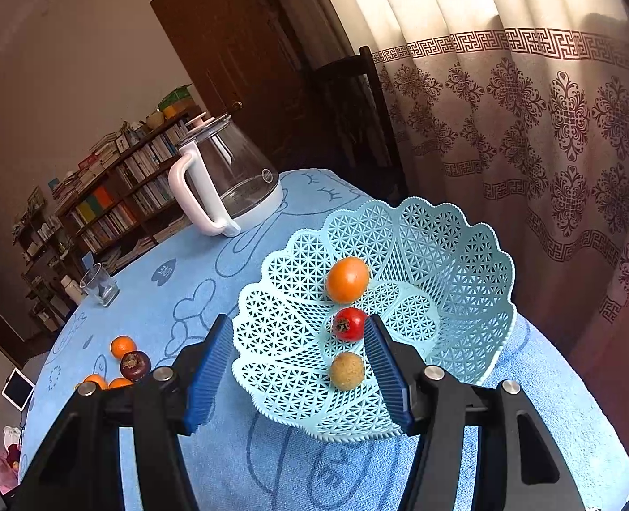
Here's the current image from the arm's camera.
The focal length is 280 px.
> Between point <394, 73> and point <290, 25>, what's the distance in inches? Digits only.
44.9
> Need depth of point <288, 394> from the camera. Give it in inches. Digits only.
6.9
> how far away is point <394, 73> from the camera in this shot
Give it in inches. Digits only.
32.6
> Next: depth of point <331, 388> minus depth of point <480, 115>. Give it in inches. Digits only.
-12.7
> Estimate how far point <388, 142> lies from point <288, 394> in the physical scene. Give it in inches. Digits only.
44.0
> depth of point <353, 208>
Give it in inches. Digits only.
14.5
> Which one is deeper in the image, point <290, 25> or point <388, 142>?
point <290, 25>
